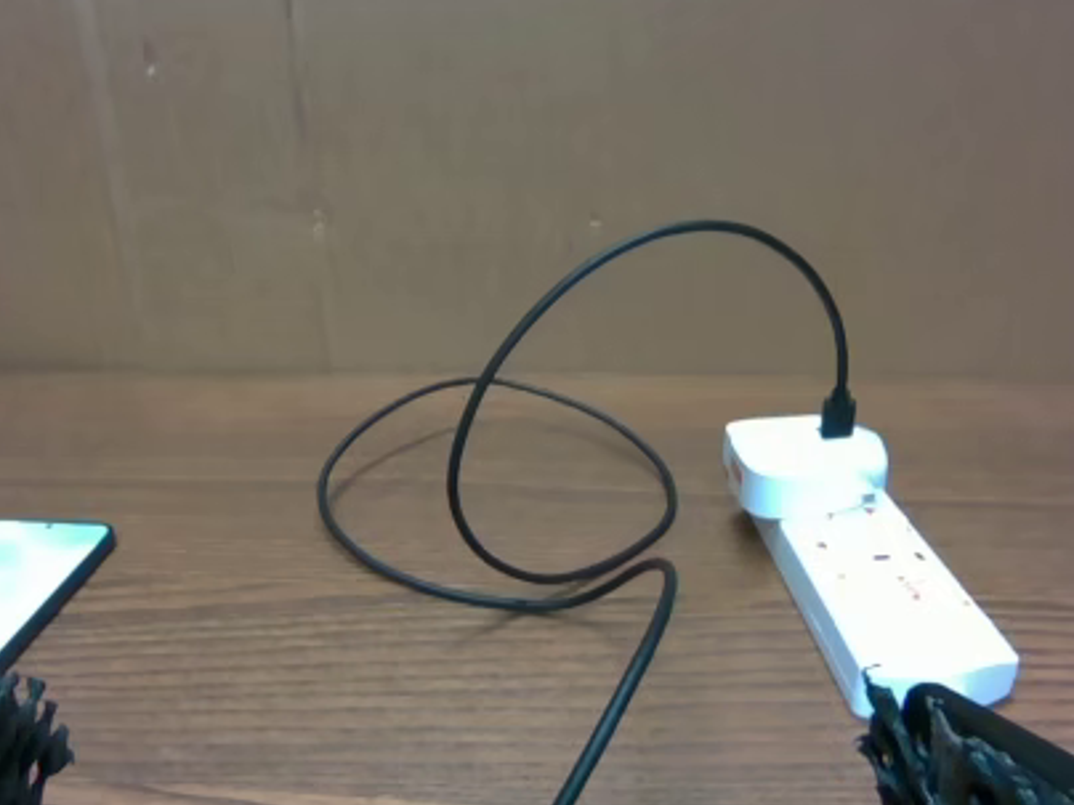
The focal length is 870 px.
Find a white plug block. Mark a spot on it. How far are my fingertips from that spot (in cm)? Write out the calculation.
Where the fingertips would meet: pixel (474, 725), depth ≈ 9.5 cm
White plug block: pixel (899, 625), depth ≈ 33.6 cm
Forward = object depth − fingertip depth = 33.6 − 9.5 = 24.1 cm
Right of the fingertips ≈ 16.6 cm
Down from the fingertips ≈ 5.0 cm
Distance = √(forward² + right² + down²) = √(24.1² + 16.6² + 5.0²) = 29.7 cm
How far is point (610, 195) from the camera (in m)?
0.568
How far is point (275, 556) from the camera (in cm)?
43.4
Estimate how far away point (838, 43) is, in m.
0.514
